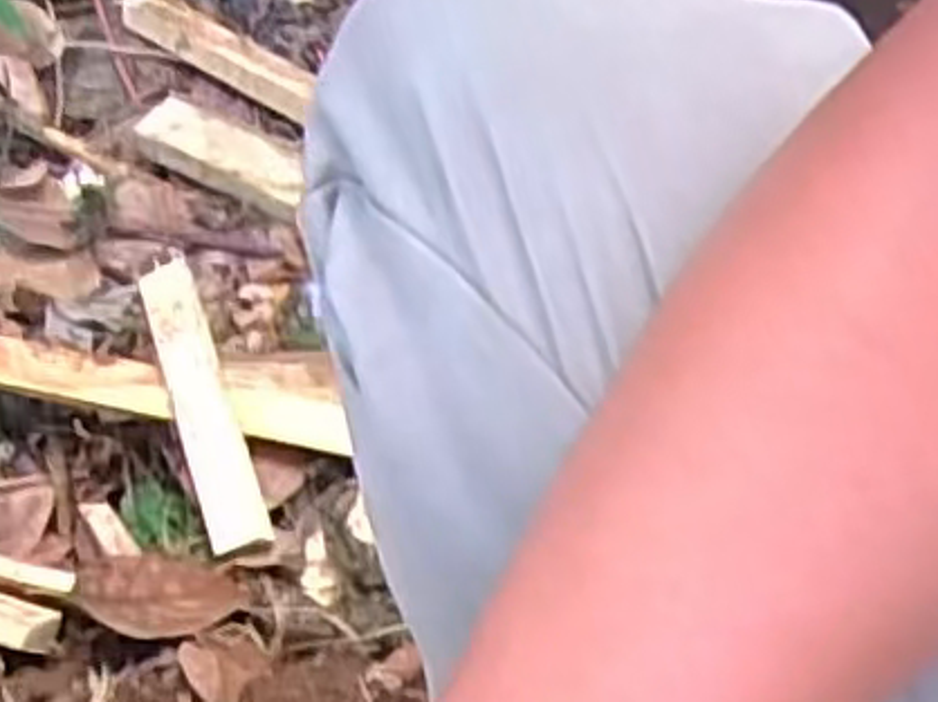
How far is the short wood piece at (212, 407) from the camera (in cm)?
95.1
